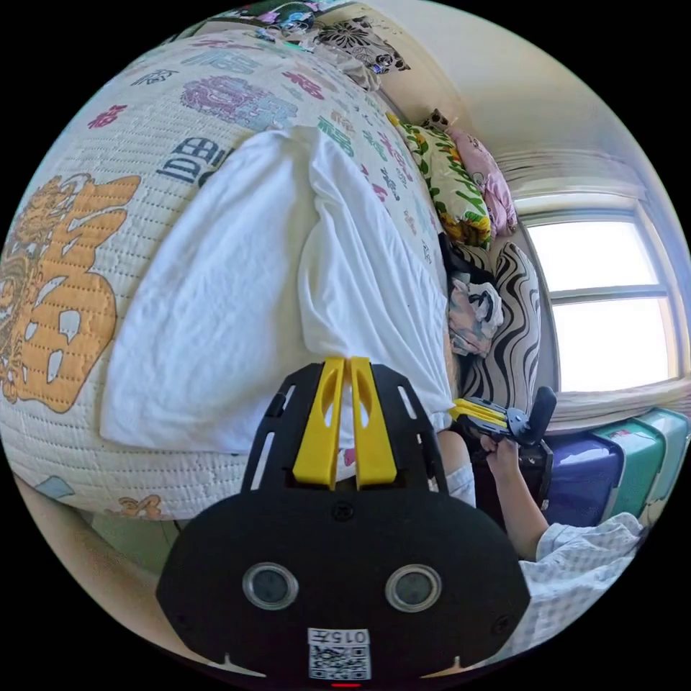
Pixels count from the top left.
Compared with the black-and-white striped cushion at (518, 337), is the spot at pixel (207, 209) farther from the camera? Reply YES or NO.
NO

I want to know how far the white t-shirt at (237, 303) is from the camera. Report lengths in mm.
131 mm

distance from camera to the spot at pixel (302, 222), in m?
0.174 m

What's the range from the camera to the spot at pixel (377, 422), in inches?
3.1 in

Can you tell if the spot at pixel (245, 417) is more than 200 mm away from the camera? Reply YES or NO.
NO

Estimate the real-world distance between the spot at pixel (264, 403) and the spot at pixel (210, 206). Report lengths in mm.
159 mm

